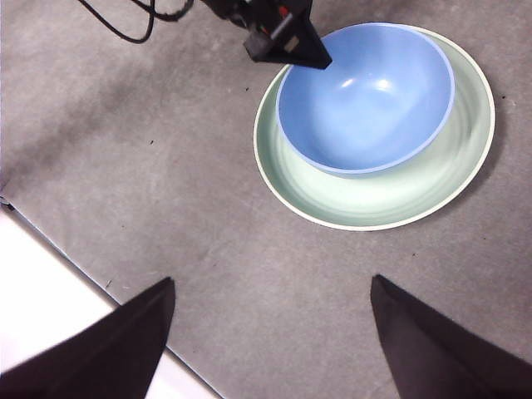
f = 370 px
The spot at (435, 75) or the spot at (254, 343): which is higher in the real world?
spot at (435, 75)
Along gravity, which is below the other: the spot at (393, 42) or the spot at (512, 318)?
spot at (512, 318)
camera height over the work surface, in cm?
31.5
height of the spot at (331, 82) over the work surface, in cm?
1.6
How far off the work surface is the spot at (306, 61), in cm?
6.3
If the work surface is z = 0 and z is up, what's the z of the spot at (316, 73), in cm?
3.1
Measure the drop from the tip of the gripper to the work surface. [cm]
19.5
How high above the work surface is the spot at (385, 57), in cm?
2.1
